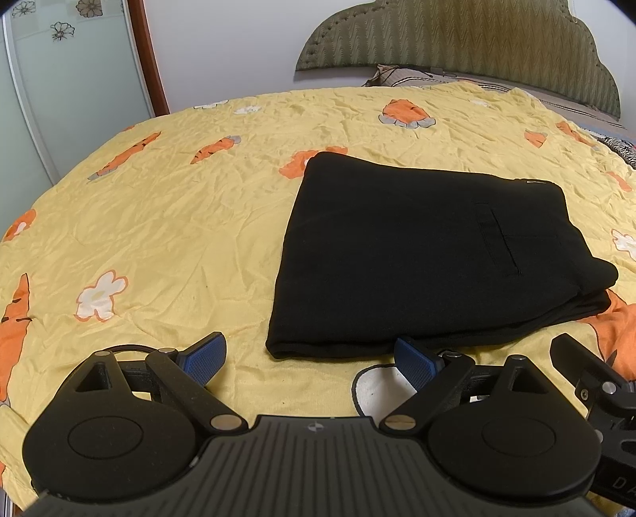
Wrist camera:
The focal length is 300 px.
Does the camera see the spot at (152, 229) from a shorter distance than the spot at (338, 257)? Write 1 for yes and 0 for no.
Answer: 0
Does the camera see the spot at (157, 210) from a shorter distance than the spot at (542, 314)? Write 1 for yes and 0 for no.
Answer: 0
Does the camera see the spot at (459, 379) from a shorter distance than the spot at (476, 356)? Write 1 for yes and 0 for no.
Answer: 1
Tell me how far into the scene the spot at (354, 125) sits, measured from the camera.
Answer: 443mm
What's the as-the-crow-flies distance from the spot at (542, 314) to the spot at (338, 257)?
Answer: 148mm
